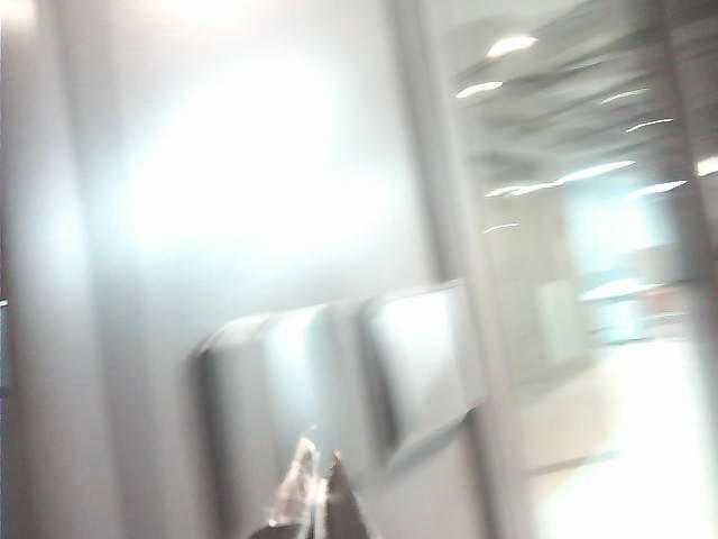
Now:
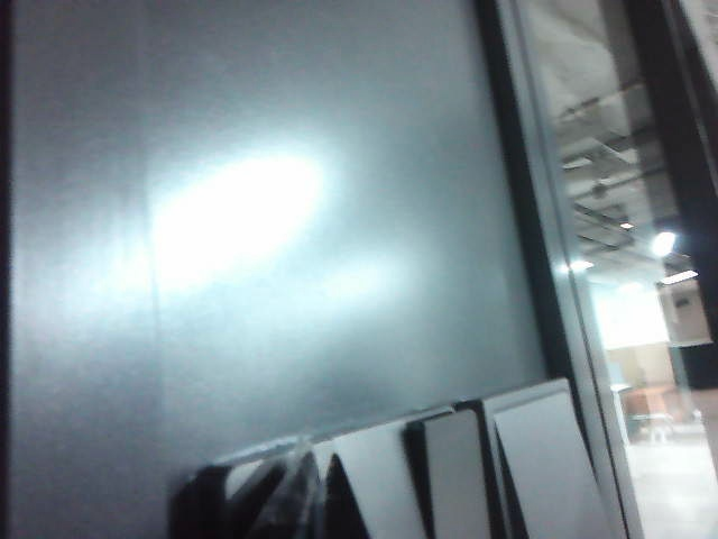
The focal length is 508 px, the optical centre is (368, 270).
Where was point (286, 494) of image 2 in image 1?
on the gripper
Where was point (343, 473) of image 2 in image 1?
on the gripper
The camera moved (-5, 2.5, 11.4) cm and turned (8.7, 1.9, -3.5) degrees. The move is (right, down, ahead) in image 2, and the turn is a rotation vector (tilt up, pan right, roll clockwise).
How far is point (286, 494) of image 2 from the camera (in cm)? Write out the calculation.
Match in image 1: it moves with the camera, so can't triangulate
Depth: about 8.2 cm
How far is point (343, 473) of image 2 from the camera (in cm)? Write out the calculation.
Match in image 1: it moves with the camera, so can't triangulate
Depth: about 8.9 cm
